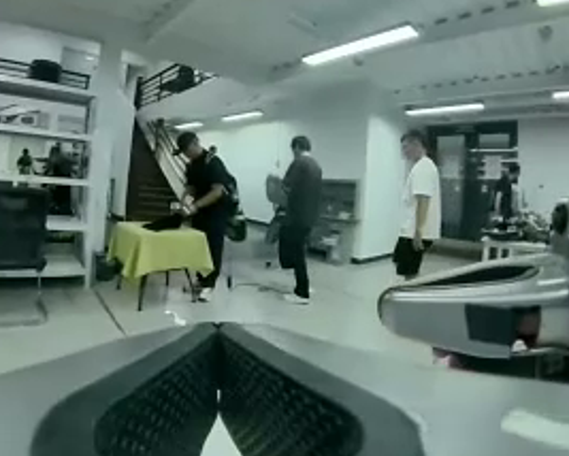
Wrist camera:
If you measured straight from the surface at (484, 15) to the surface at (425, 92) with a ruler, what would you get?

245 centimetres

From this vantage point, how far off is the surface at (484, 15)?

261 centimetres

What's the camera depth reading for the surface at (218, 126)?

669 centimetres

The surface at (316, 271) and the surface at (429, 50): distance?

324 centimetres

Tell me the distance from the viewpoint to the surface at (346, 322).

299 centimetres

